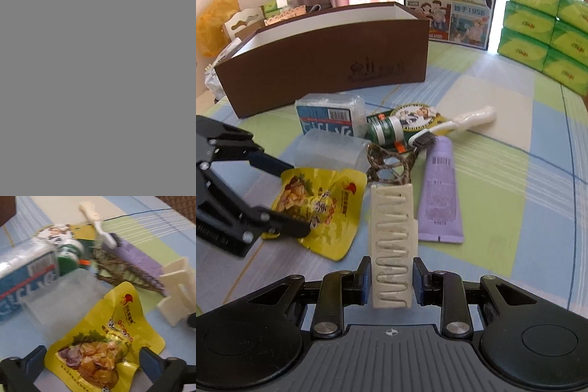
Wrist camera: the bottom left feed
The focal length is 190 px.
Compared to 1 in, is the yellow snack pouch located at (97, 345) wider?
Answer:
Yes
Along the viewing direction, how far away is the yellow snack pouch located at (97, 345), in inches? Digits only.
Answer:
5.9
